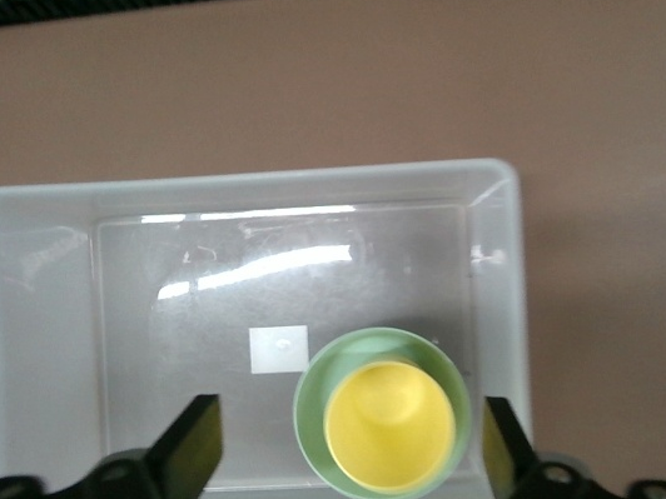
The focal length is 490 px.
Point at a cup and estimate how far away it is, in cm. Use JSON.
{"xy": [391, 427], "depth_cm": 32.1}
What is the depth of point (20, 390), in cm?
30.7
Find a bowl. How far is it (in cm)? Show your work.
Position in the image: (309, 393)
Edge pixels: (293, 416), (471, 416)
Span in pixels = 471 - 293 = 178 px
True span ≈ 11.8 cm
Distance from the camera = focal length · true span / span in pixels = 490 · 11.8 / 178 = 32.5 cm
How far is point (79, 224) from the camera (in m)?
0.366
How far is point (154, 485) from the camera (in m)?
0.110
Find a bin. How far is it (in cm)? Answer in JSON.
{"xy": [51, 317], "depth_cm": 33.8}
